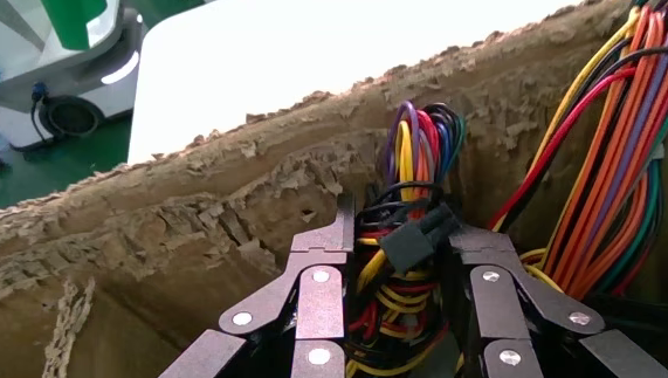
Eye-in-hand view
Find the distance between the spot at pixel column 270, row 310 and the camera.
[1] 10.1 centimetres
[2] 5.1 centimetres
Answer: [1] 10.1 centimetres
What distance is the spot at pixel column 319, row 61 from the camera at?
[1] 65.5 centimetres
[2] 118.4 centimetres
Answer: [1] 65.5 centimetres
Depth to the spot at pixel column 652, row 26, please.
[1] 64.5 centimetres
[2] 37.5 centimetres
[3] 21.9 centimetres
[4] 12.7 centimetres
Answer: [4] 12.7 centimetres
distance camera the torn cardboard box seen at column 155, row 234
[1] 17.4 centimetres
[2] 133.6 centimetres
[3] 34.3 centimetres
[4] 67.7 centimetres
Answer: [1] 17.4 centimetres
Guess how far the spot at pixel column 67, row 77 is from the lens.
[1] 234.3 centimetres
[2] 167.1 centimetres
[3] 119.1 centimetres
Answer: [2] 167.1 centimetres
